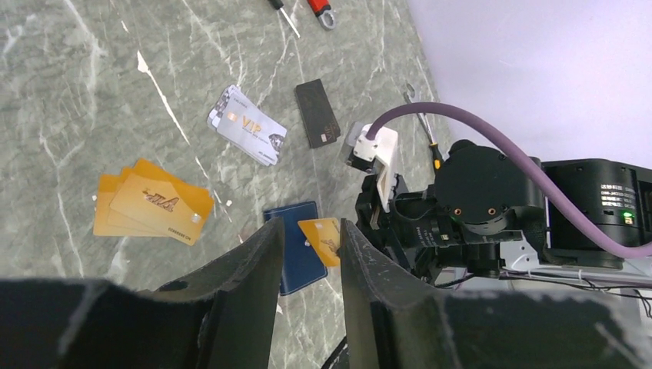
Question: If the robot kept only the left half of the image, would the gold card at (109, 181) still be visible?
Answer: Yes

Question: Which would a tape measure from the camera show a smaller reading for, the gold card at (109, 181) or the black card at (320, 122)?
Answer: The gold card

Question: Seen through the back of a slide of this image, which side holds the thin orange-gold card at (164, 203), left or right?
Answer: Right

Question: If someone blew on the thin orange-gold card at (164, 203) from the side facing the middle of the photo, which way would it drift in the image, left or right?
Answer: Left

Question: A horizontal scan of the image sees the gold card at (109, 181) before the black card at (320, 122). At which edge, right or left, does the scan finish?
Answer: Right

